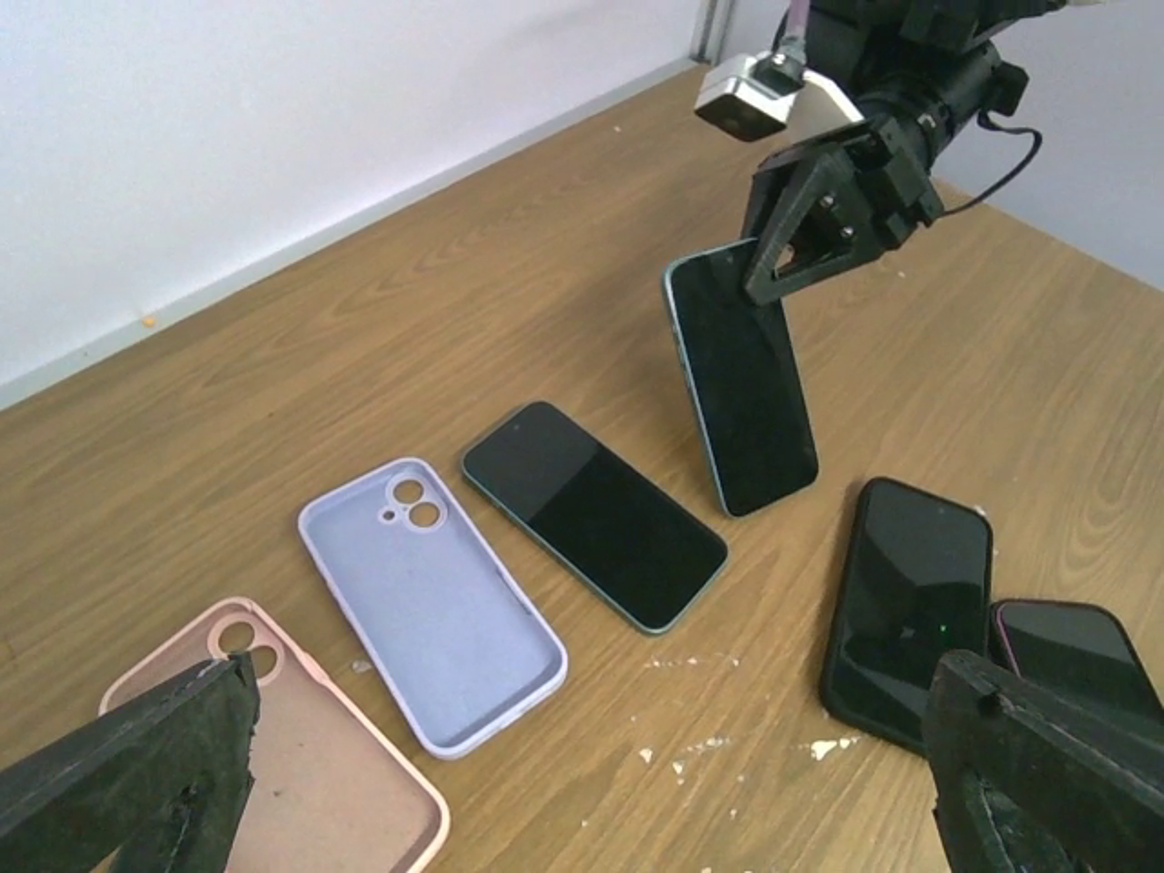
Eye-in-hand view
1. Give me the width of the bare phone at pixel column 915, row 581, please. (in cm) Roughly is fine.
Around 8 cm, I'd say.
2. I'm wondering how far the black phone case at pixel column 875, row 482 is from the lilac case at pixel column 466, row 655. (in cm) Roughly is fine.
They're about 25 cm apart.
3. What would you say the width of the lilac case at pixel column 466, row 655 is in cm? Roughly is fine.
Around 8 cm across.
